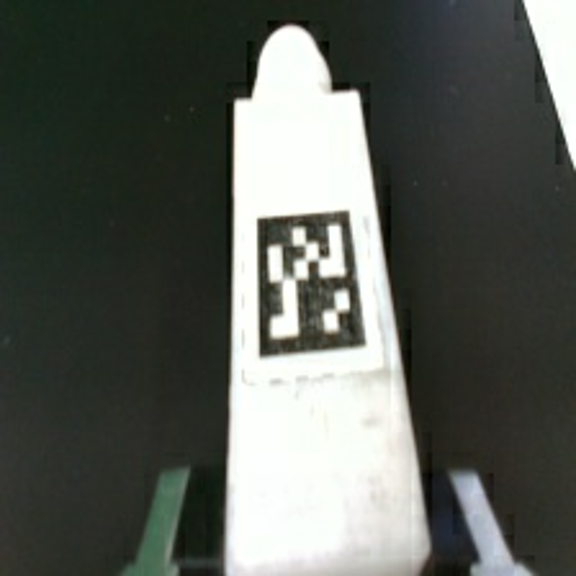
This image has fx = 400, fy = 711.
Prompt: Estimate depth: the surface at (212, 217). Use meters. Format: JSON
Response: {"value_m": 0.127}

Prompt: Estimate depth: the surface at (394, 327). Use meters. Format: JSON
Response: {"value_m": 0.074}

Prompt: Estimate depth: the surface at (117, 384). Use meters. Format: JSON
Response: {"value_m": 0.106}

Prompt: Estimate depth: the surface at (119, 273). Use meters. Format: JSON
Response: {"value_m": 0.120}

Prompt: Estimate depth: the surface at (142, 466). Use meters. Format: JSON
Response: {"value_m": 0.097}

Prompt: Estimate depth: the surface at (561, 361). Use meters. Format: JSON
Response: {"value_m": 0.105}

